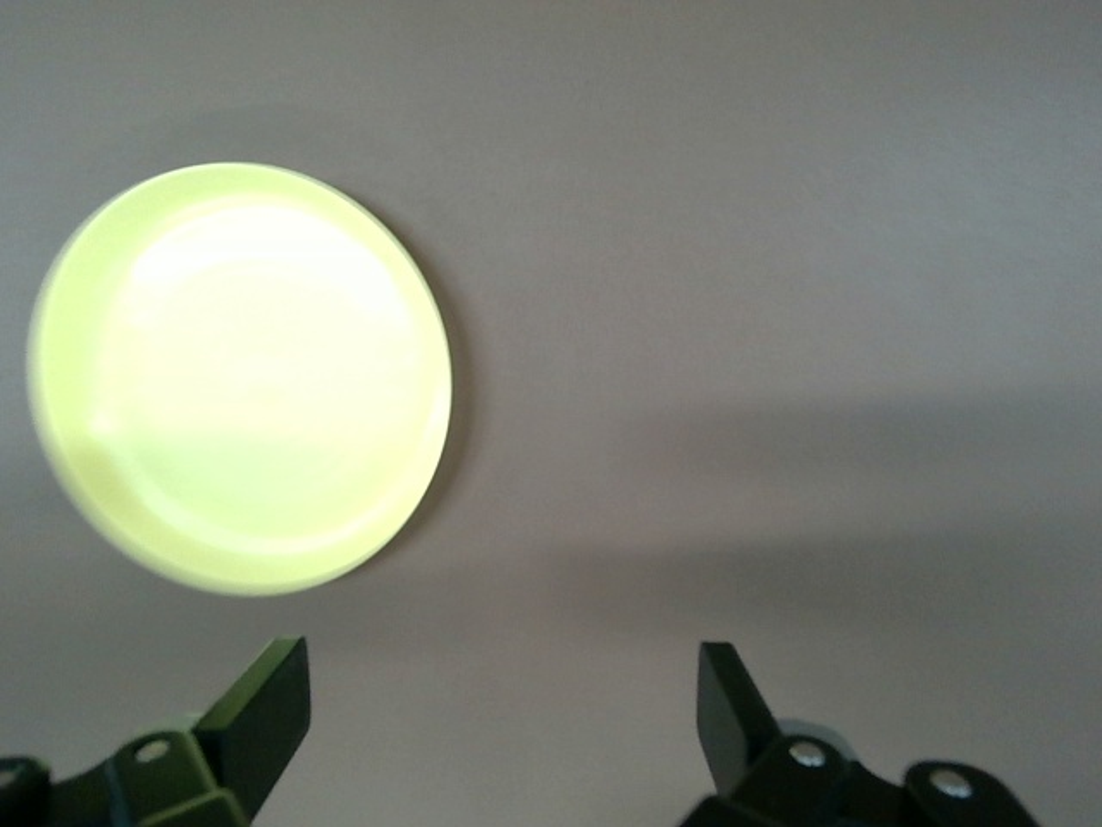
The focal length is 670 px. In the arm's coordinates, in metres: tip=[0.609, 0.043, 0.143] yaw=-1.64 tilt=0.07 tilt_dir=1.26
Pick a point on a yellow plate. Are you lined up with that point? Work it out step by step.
Yellow plate: pixel (238, 366)
Going straight down, the gripper lands at: (548, 517)
Offset right in the image ~ -0.139 m
Offset up in the image ~ 0.071 m
Image right, in the arm's axes = (cos(yaw), sin(yaw)) = (cos(-1.64), sin(-1.64)) = (-0.069, -0.998)
Image up, in the arm's axes = (-sin(yaw), cos(yaw)) = (0.998, -0.069)
Move = offset right * image right + offset up * image up = -0.139 * (-0.069, -0.998) + 0.071 * (0.998, -0.069) = (0.080, 0.134) m
New position = tip + move = (0.609, 0.043) + (0.080, 0.134) = (0.689, 0.177) m
Length of the move = sqrt(0.080**2 + 0.134**2) = 0.156 m
Lined up (within 0.02 m)? 0.156 >= 0.02, so no
